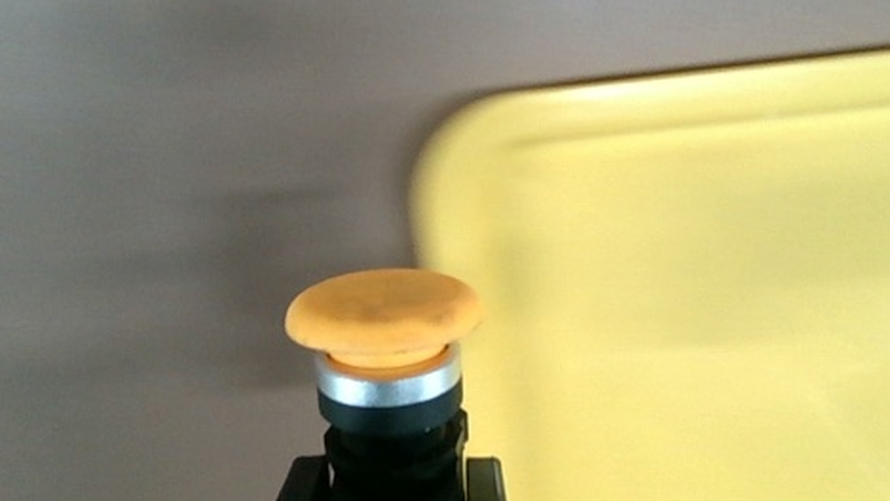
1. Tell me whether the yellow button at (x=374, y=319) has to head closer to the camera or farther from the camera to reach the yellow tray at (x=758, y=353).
farther
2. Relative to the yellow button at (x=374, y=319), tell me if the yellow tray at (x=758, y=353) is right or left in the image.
right
